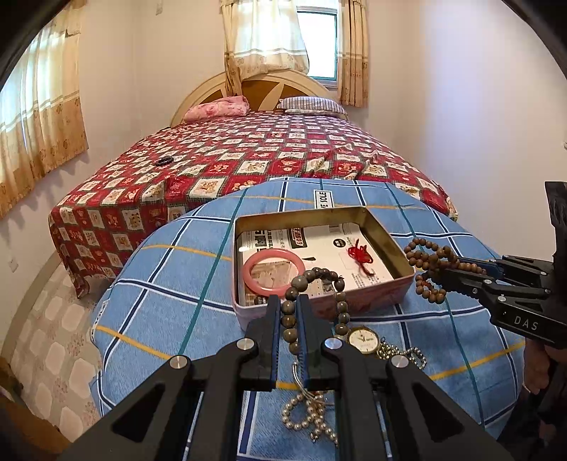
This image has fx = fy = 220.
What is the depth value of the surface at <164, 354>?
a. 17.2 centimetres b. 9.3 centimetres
a
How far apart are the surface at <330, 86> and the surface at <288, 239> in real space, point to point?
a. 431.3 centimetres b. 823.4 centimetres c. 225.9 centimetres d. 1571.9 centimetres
c
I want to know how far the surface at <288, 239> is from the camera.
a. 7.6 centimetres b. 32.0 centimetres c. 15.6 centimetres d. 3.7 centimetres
b
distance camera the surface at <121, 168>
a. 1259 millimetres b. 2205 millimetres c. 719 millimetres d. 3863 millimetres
c
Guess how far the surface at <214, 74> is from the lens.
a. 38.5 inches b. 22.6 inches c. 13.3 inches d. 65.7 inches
d
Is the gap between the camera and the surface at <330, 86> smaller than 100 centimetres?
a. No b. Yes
a
